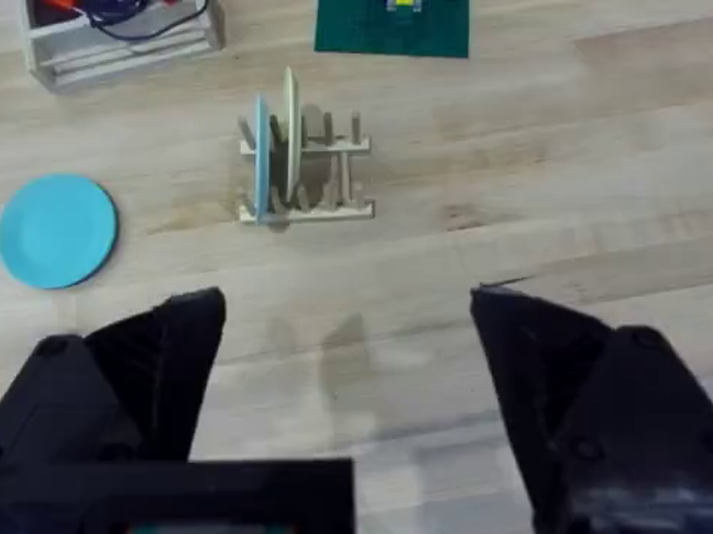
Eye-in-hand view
How far does the camera sit from pixel <505, 31>? Round it. Don't use digits.
Twenty-two inches
If I'm looking through this camera, how far away is pixel <339, 327>? Round it. Don't use digits.
Twenty inches
Work out how far pixel <165, 153> is from the camera's viewpoint. Round it. Don't use digits.
Twenty-one inches
how far pixel <655, 92> from pixel <339, 327>
Round it. Don't use digits.
Sixteen inches
How far from the camera would you say pixel <596, 163> is? Round it. Don't use digits.
Twenty-one inches
